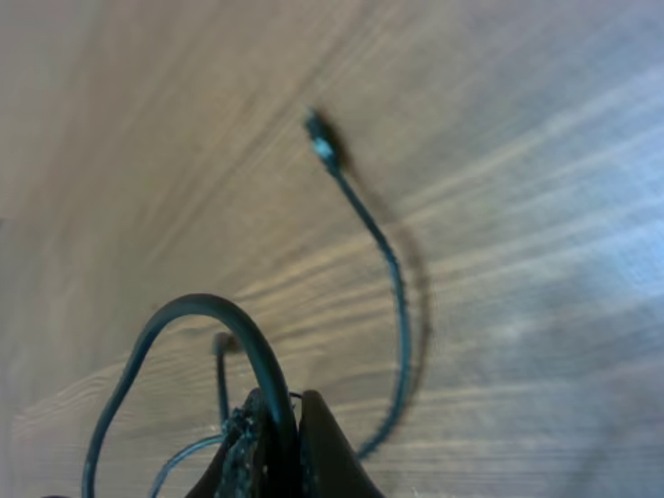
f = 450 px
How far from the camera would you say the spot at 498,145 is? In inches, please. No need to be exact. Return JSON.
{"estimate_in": 7}

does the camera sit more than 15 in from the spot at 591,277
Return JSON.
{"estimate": false}

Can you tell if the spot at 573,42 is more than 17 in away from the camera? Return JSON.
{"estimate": false}

